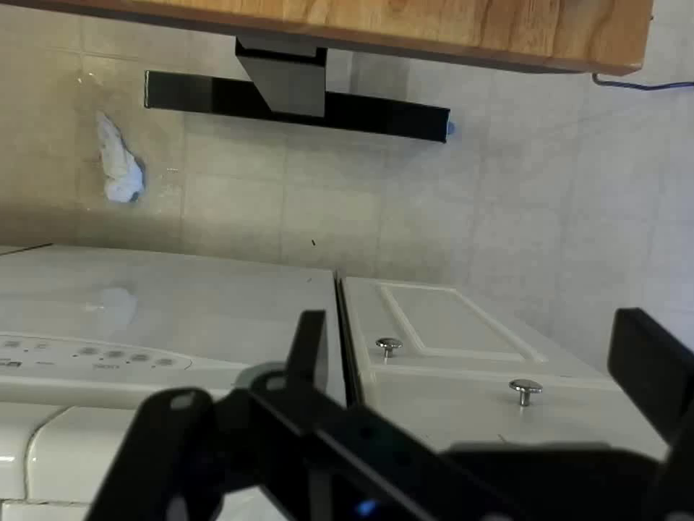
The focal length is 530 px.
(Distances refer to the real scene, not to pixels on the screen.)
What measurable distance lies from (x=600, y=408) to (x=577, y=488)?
17.52 inches

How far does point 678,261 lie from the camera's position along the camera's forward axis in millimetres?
1256

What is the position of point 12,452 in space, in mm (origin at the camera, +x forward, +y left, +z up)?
(334, 203, -117)

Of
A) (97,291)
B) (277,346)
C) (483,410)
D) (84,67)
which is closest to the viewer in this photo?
(483,410)

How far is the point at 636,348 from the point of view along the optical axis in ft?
0.46

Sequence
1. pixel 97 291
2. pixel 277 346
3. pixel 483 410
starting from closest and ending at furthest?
pixel 483 410 → pixel 277 346 → pixel 97 291

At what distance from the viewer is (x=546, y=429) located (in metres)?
0.41

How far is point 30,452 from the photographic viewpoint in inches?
13.16

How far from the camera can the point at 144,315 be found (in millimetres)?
613

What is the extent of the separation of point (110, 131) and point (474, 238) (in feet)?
2.76

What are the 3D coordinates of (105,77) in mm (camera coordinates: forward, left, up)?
(1171, 516, 393)

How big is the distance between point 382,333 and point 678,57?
107.8 centimetres

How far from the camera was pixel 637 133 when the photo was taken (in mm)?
1213

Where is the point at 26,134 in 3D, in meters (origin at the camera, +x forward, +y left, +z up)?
(1.181, 0.687, 0.270)

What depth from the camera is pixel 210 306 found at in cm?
69.0

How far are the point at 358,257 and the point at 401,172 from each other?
8.71 inches

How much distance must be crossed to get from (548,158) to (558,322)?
39.4 centimetres

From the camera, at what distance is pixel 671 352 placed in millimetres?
126

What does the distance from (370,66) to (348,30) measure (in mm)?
832

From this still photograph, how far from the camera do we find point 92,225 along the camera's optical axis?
1.21 metres

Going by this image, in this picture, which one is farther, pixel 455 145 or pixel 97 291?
pixel 455 145

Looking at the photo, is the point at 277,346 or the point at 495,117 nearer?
the point at 277,346

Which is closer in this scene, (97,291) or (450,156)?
(97,291)
